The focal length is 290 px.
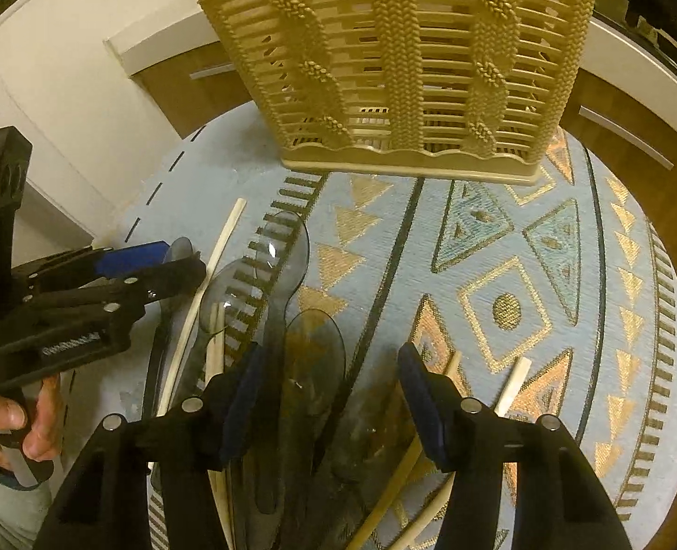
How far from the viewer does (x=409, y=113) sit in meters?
0.127

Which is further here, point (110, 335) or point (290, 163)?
point (290, 163)

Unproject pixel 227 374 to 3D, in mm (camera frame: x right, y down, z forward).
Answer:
(-38, 34, 89)

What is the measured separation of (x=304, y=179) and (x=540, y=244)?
6.22 inches

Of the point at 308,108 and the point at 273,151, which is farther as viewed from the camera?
the point at 273,151

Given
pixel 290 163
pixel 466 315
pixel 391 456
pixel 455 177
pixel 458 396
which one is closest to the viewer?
pixel 458 396

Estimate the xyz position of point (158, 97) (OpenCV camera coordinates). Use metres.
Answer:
(-0.302, -0.303, 0.346)

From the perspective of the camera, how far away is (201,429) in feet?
0.209

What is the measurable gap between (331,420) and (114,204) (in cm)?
51.5

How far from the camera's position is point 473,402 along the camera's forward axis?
7.3 centimetres

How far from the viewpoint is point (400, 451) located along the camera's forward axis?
4.42 inches

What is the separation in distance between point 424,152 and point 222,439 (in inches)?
6.55

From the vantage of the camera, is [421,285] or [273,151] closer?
[421,285]

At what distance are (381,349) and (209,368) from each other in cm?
9.4

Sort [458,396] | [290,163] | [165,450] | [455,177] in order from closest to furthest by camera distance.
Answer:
[165,450] → [458,396] → [455,177] → [290,163]

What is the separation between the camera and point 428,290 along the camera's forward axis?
142 mm

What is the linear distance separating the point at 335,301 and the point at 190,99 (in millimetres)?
415

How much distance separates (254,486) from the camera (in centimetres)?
11.4

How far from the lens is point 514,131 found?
0.405ft

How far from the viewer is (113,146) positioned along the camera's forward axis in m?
0.344

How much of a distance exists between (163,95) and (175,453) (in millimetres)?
509

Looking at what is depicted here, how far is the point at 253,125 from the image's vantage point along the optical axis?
9.31 inches

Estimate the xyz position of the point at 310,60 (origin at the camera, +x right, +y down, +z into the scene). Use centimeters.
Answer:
(-1.3, -10.1, 10.7)
